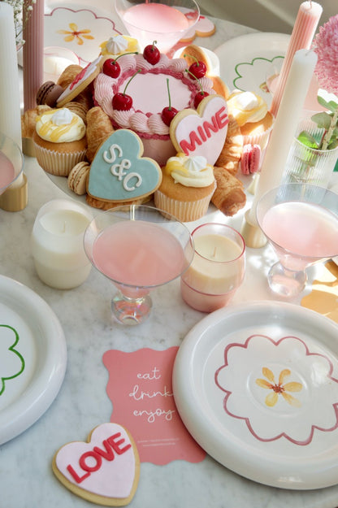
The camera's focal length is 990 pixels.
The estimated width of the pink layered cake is 0.136 metres.
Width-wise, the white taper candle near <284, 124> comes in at 0.024 metres.
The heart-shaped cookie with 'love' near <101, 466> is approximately 0.081 metres in width.
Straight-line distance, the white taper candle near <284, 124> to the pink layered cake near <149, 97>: 0.164 metres.
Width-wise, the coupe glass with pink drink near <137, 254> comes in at 0.113 metres.
